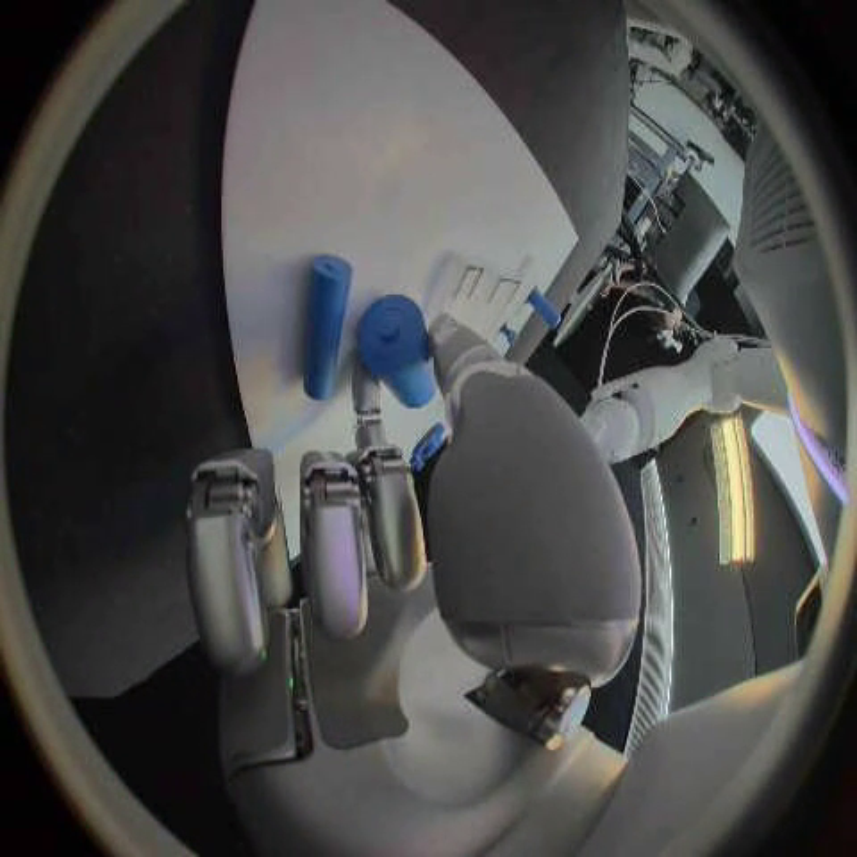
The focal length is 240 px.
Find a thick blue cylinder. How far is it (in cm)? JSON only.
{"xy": [331, 275], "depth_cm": 6.6}
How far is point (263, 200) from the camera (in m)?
0.05
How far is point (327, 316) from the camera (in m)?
0.07
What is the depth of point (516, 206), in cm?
12.9
